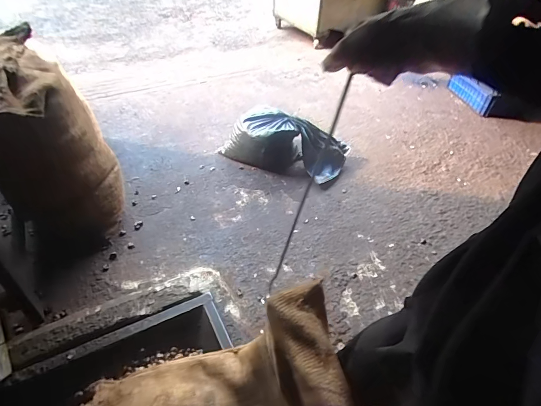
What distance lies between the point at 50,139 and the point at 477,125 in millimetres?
2220

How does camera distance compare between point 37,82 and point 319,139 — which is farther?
point 319,139

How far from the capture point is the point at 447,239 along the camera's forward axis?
5.073 feet

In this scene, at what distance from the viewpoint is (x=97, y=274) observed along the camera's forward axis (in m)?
1.330

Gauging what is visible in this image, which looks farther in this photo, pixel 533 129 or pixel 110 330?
pixel 533 129

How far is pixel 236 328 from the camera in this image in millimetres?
1190

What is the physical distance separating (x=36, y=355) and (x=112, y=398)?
0.933 ft

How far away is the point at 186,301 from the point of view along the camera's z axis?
4.069ft

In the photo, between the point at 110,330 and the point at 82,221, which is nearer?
the point at 110,330

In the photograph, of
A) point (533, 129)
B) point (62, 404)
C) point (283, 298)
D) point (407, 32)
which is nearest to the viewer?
point (407, 32)

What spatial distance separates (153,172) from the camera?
5.749 ft

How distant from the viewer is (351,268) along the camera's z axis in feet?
4.722

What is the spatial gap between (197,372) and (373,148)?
4.875 ft

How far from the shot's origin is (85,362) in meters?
1.063

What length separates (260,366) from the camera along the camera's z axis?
92.5cm

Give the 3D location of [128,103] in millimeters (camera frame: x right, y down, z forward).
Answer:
(-896, -627, 2109)

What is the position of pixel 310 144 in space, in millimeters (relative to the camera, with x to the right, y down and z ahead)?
(208, -305, 1745)

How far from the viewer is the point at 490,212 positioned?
1644 mm

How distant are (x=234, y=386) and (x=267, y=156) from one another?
1.099 metres

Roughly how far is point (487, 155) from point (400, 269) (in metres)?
0.981

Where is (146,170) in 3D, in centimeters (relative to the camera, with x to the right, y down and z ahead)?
(-64.6, -17.1, 174.8)

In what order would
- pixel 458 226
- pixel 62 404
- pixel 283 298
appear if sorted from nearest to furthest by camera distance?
pixel 283 298
pixel 62 404
pixel 458 226

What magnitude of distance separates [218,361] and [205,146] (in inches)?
47.62
